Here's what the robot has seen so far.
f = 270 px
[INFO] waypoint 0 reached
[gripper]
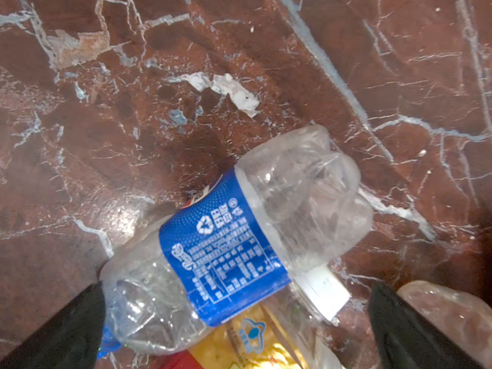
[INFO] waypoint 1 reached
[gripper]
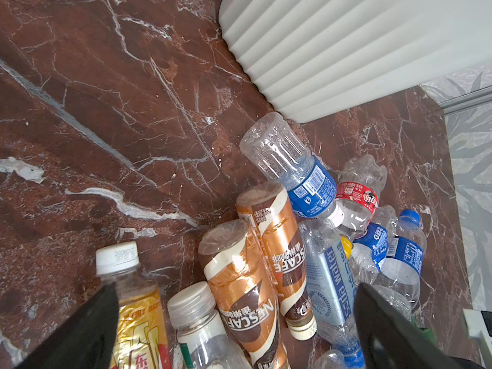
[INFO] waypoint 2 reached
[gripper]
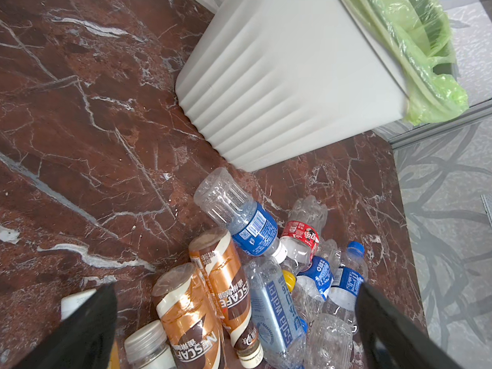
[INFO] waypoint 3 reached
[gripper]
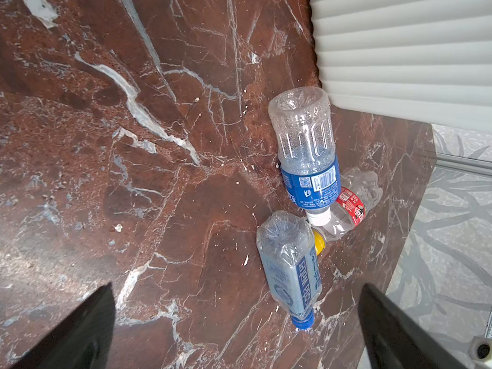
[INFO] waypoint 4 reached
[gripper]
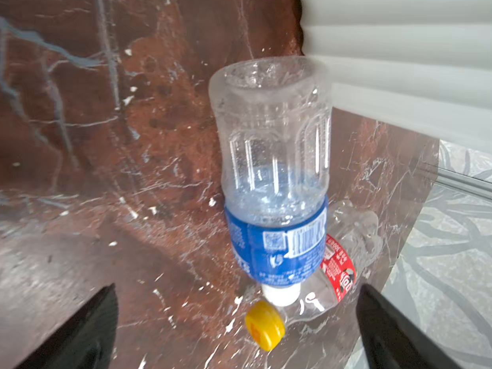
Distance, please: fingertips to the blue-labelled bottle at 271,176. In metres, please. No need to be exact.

0.05

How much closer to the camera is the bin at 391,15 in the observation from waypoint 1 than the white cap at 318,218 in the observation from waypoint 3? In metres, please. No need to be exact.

0.11

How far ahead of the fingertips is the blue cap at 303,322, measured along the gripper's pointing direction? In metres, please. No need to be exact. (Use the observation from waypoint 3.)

0.16

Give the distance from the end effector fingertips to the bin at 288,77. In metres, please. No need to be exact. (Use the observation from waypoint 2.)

0.23

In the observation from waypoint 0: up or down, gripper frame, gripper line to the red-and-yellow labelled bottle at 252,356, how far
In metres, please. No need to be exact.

0.04 down

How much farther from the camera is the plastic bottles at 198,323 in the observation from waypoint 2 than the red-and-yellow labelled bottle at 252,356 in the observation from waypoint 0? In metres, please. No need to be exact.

0.16

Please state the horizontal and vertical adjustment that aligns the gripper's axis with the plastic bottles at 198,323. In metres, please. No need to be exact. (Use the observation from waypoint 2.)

0.04 left and 0.19 down

